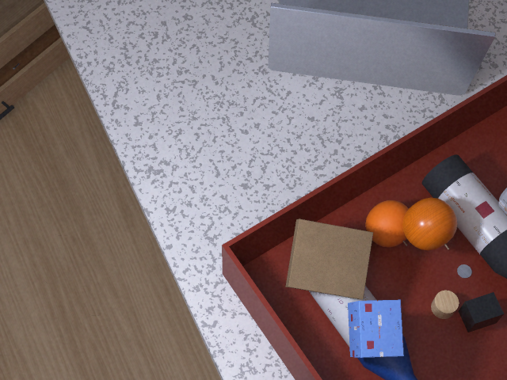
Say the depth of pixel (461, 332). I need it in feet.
4.7
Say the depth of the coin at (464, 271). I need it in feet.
4.8
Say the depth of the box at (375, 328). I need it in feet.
4.2
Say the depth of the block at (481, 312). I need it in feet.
4.6
